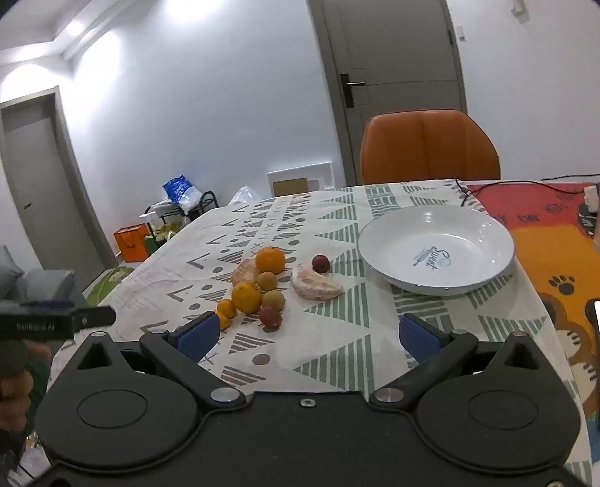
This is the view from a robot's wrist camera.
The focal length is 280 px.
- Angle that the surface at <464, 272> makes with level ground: 4°
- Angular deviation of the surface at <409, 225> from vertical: 51°
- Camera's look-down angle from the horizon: 27°
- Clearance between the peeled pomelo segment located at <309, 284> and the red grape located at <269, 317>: 43 mm
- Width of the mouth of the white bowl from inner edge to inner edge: 190 mm
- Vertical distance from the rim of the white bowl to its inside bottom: 32 mm
